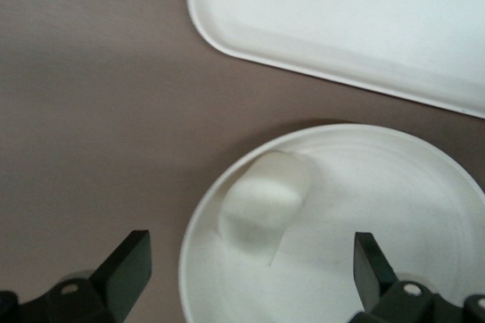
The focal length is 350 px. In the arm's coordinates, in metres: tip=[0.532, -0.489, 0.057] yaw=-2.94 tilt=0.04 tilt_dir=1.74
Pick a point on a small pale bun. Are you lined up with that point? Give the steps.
Small pale bun: at (263, 202)
Where the gripper would land: (256, 220)
Offset right in the picture ≈ 0.005 m
Offset up in the picture ≈ 0.009 m
Picture right, in the arm's axes = (cos(yaw), sin(yaw)) = (cos(-2.94), sin(-2.94)) = (-0.980, -0.200)
Picture up, in the arm's axes = (-sin(yaw), cos(yaw)) = (0.200, -0.980)
Move = offset right × picture right + offset up × picture up = 0.005 × (-0.980, -0.200) + 0.009 × (0.200, -0.980) = (-0.003, -0.010) m
New position = tip + move = (0.532, -0.489) + (-0.003, -0.010) = (0.529, -0.499) m
Distance to move = √((-0.003)² + (-0.010)²) = 0.010 m
Lined up (within 0.02 m)? 0.010 < 0.02, so yes
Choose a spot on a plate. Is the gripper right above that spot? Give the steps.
Plate: at (378, 215)
Where the gripper would land: (256, 220)
Offset right in the picture ≈ 0.079 m
Offset up in the picture ≈ -0.009 m
Picture right, in the arm's axes = (cos(yaw), sin(yaw)) = (cos(-2.94), sin(-2.94)) = (-0.980, -0.200)
Picture up, in the arm's axes = (-sin(yaw), cos(yaw)) = (0.200, -0.980)
Move = offset right × picture right + offset up × picture up = 0.079 × (-0.980, -0.200) + (-0.009) × (0.200, -0.980) = (-0.079, -0.007) m
New position = tip + move = (0.532, -0.489) + (-0.079, -0.007) = (0.453, -0.496) m
Distance to move = √((-0.079)² + (-0.007)²) = 0.079 m
Lined up (within 0.02 m)? 0.079 ≥ 0.02, so no
